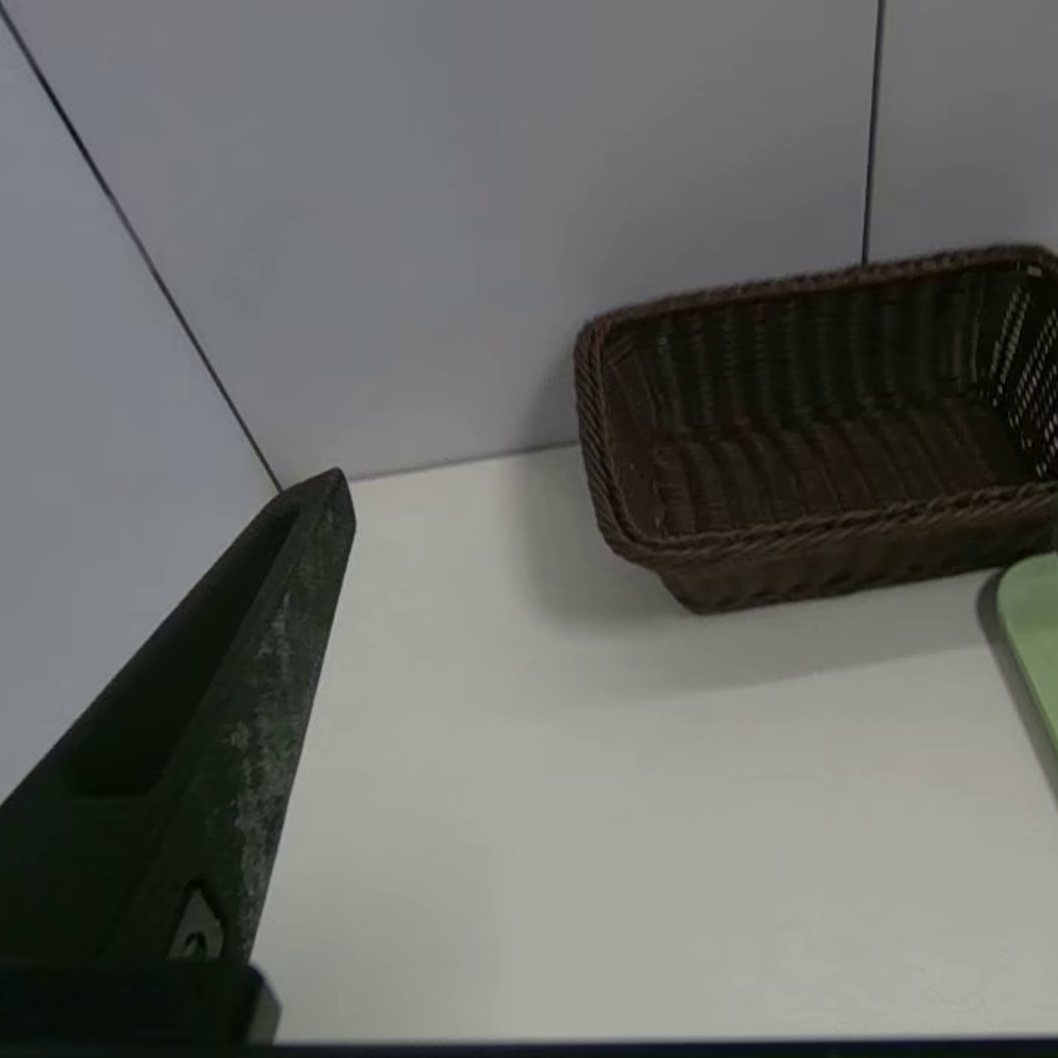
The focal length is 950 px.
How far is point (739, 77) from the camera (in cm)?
47.5
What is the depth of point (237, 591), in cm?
9.7
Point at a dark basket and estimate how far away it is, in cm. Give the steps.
Location: (872, 419)
Opposite edges: (857, 265), (910, 582)
Span in the image = sqrt((910 - 857)^2 + (582 - 265)^2) = 321 px
Actual span: about 19.1 cm
Distance = focal length * actual span / span in the image = 950 * 19.1 / 321 = 56.5 cm
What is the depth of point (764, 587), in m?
0.514
